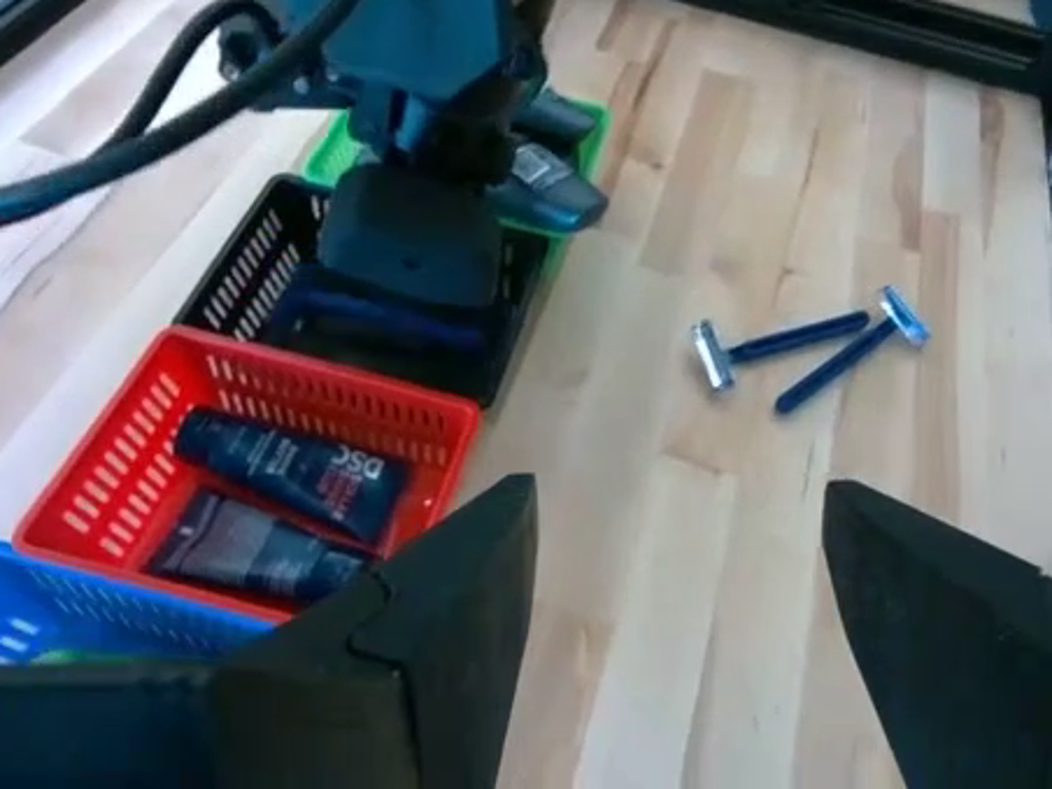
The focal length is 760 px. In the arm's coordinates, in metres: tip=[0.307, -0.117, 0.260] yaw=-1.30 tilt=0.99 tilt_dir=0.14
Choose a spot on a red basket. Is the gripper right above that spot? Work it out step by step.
Red basket: pixel (119, 455)
Going straight down, the gripper lands at: (510, 783)
Gap right in the picture: about -0.193 m
Gap up in the picture: about 0.124 m
Picture right, in the arm's axes = (cos(yaw), sin(yaw)) = (cos(-1.30), sin(-1.30)) = (0.267, -0.964)
Picture up, in the arm's axes = (-sin(yaw), cos(yaw)) = (0.964, 0.267)
Move = gap right * picture right + gap up * picture up = -0.193 * (0.267, -0.964) + 0.124 * (0.964, 0.267) = (0.068, 0.219) m
New position = tip + move = (0.307, -0.117) + (0.068, 0.219) = (0.375, 0.102) m
Length of the move = sqrt(0.068^2 + 0.219^2) = 0.229 m
Lined up (within 0.02 m)? 0.229 >= 0.02, so no
